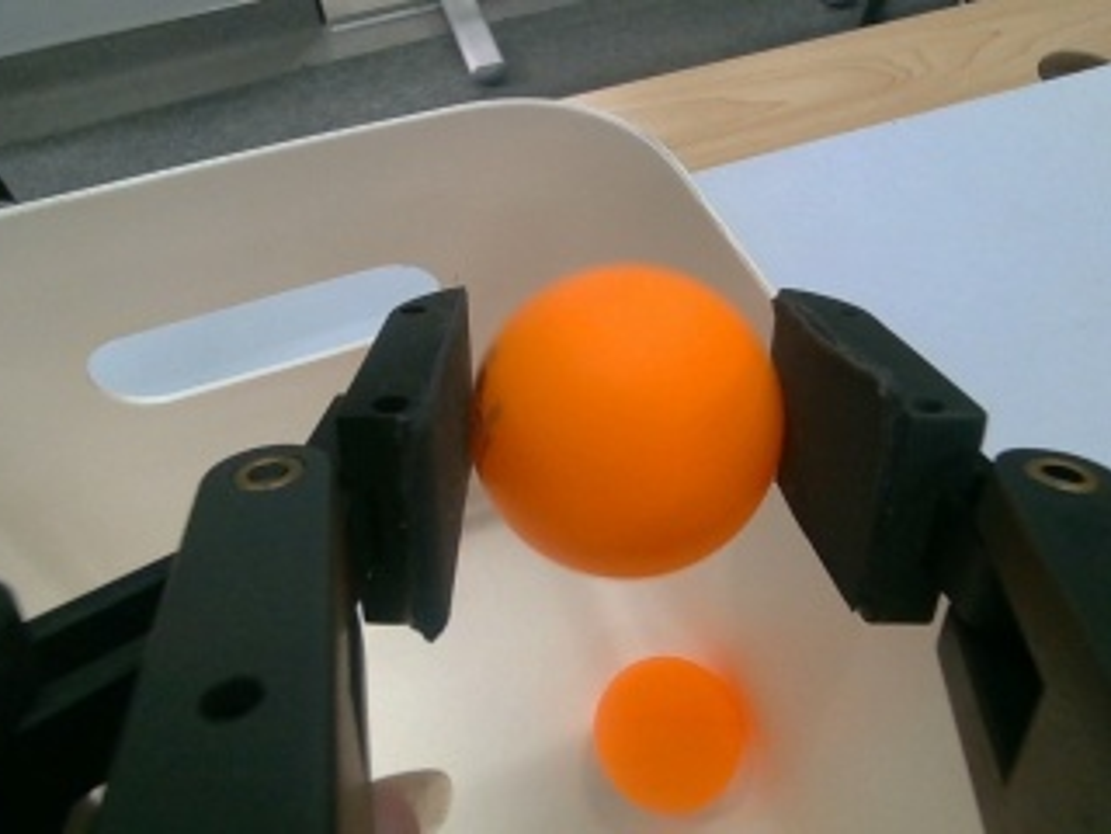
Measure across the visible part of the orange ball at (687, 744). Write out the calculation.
True size ≈ 4.1 cm
Endpoints: (603, 703), (736, 769)
Size in pixels = √((736 - 603)² + (769 - 703)²) = 148 px
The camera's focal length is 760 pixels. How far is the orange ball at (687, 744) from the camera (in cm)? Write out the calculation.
Depth = focal length × true size / size in pixels = 760 × 4.1 / 148 = 21.1 cm
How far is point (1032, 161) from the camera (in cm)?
35.9
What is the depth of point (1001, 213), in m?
0.341
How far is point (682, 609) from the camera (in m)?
0.233
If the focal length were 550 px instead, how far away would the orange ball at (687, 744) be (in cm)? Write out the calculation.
Depth = focal length × true size / size in pixels = 550 × 4.1 / 148 = 15.2 cm
